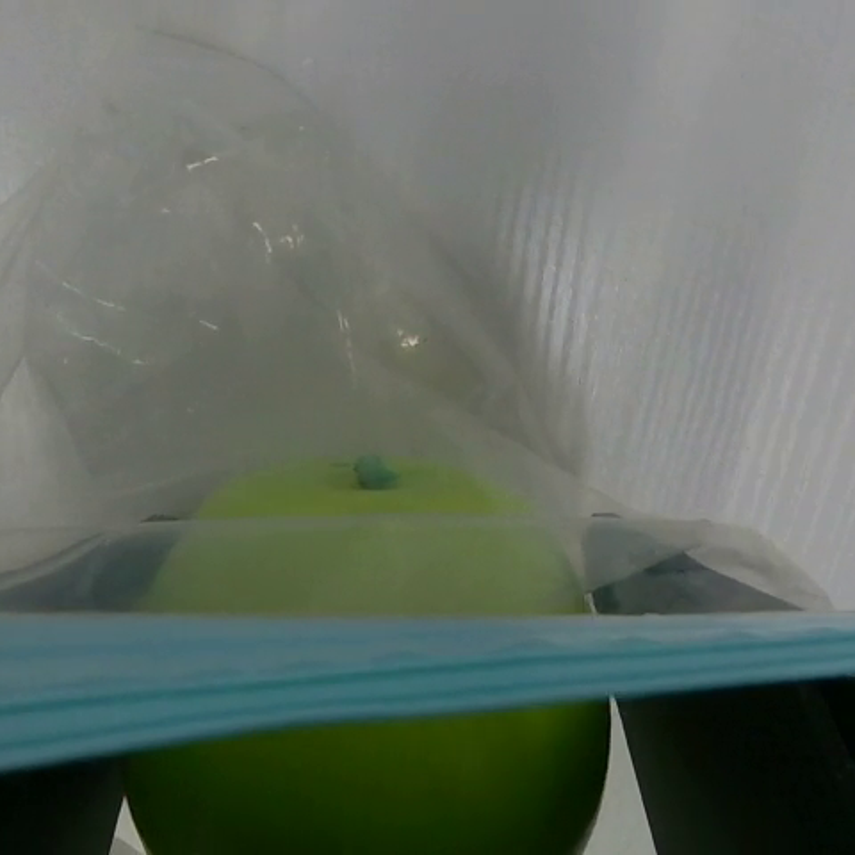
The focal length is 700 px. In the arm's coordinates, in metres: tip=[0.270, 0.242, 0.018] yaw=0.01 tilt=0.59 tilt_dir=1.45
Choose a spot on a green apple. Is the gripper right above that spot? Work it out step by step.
Green apple: at (508, 782)
Where the gripper would land: (381, 528)
Gap right in the picture ≈ 0.008 m
Gap up in the picture ≈ 0.001 m
Picture right, in the arm's axes = (cos(yaw), sin(yaw)) = (cos(0.01), sin(0.01)) = (1.000, 0.010)
Picture up, in the arm's axes = (-sin(yaw), cos(yaw)) = (-0.010, 1.000)
Move = gap right × picture right + gap up × picture up = 0.008 × (1.000, 0.010) + 0.001 × (-0.010, 1.000) = (0.008, 0.001) m
New position = tip + move = (0.270, 0.242) + (0.008, 0.001) = (0.278, 0.243) m
Distance to move = √(0.008² + 0.001²) = 0.008 m
Lined up (within 0.02 m)? 0.008 < 0.02, so yes
